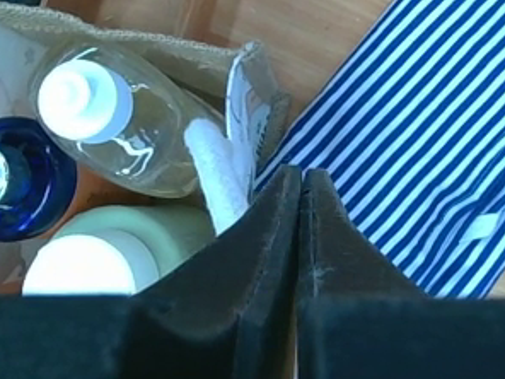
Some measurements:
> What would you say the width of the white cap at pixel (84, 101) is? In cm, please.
3.4
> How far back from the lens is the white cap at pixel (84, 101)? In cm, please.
23.8
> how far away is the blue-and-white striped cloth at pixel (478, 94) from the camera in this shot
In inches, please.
16.0
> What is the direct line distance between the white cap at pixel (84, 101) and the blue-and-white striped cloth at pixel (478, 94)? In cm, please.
24.5
